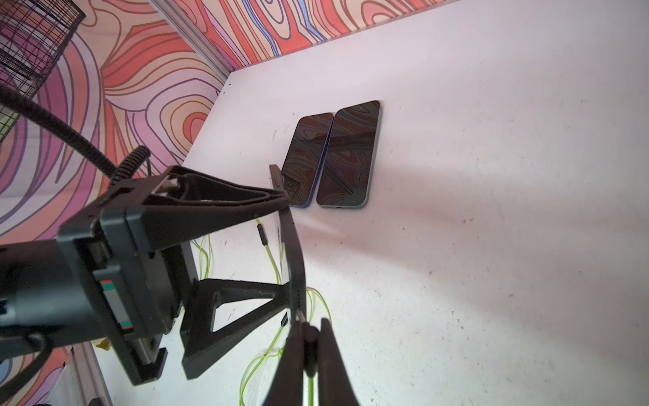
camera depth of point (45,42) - 41.1 cm
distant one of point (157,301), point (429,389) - point (429,389)
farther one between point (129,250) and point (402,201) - point (402,201)
